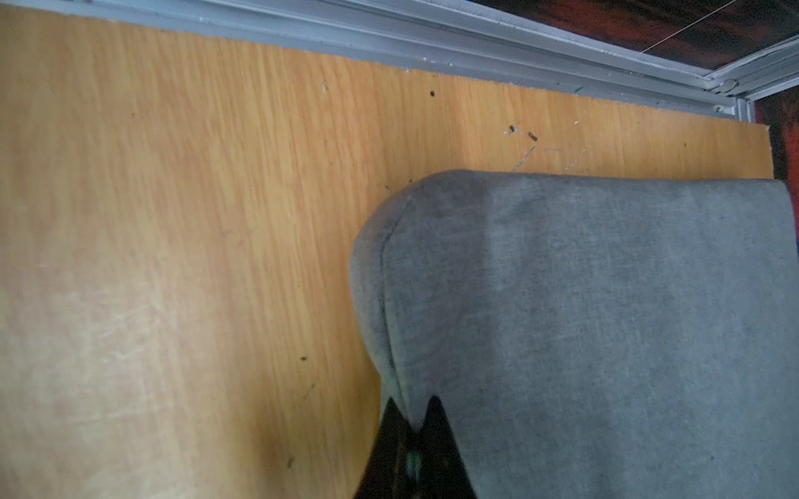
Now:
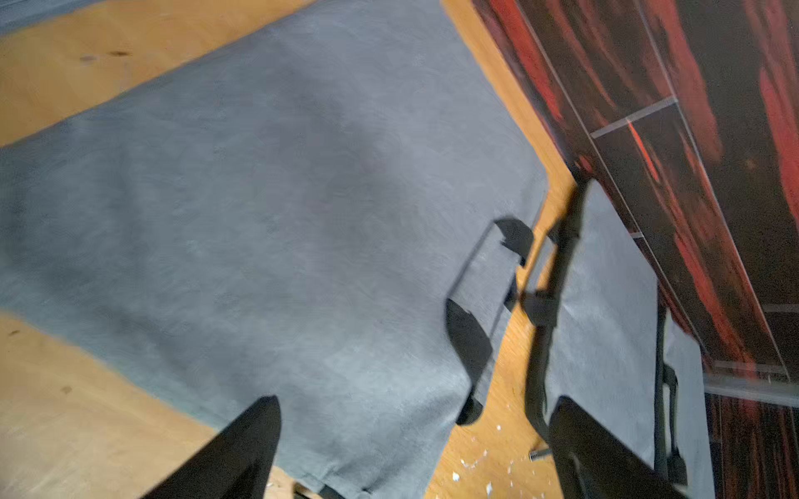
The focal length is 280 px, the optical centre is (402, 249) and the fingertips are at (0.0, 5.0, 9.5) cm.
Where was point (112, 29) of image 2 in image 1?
[538, 114]
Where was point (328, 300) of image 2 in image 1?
out of view
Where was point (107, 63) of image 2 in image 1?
[521, 140]
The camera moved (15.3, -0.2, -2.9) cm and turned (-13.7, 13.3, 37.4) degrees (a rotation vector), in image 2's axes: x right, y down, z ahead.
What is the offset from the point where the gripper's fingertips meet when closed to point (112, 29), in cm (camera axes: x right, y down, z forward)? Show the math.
Match in image 1: (538, 114)
Lens distortion: small
With the camera's turn undone = (538, 114) rotated by (13.7, -13.3, -37.4) degrees = (342, -14)
Parallax in x = 342 - 112 = 230 px
Pixels from centre = 342 - 402 = -60 px
Depth = (focal length × move right - pixels from centre × move ahead) / parallax = (280 × 15.3 - (-60) × (-2.9)) / 230 = (4284 - 174) / 230 = 4110 / 230 = 17.9 cm
Right of the camera ≈ -18.7 cm
Down from the camera ≈ -13.2 cm
From the fingertips = (right, down, depth) - fingertips = (-18.7, -13.2, 17.9) - (0.0, 5.0, 9.5) = (-18.7, -18.2, 8.4) cm
If I closed now, would that point be between the fingertips? no
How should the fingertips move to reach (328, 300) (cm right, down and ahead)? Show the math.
Match in image 1: out of view, so can't triangulate
Estimated depth ≈ 18.5 cm
Right of the camera ≈ -4.9 cm
Down from the camera ≈ 3.1 cm
From the fingertips = (right, down, depth) - fingertips = (-4.9, 3.1, 18.5) - (0.0, 5.0, 9.5) = (-4.9, -1.9, 9.0) cm
If I closed now, would that point be between the fingertips? no
